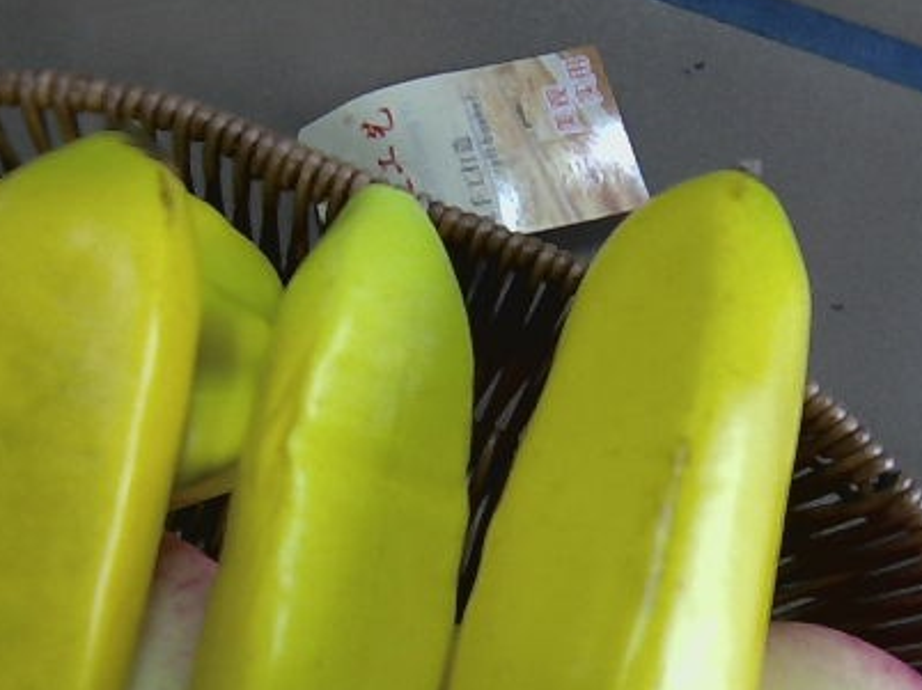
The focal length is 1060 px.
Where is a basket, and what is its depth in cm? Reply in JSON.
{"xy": [911, 594], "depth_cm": 20.6}
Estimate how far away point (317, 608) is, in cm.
14.3
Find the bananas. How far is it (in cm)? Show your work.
Pixel: (611, 617)
Opposite edges: (475, 588), (769, 617)
Size in pixels = √((769 − 475)² + (617 − 588)²) = 295 px
Real size ≈ 4.1 cm
Distance = focal length × real size ÷ size in pixels = 1060 × 4.1 ÷ 295 = 14.7 cm
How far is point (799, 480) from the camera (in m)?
0.210
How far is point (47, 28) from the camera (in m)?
0.241
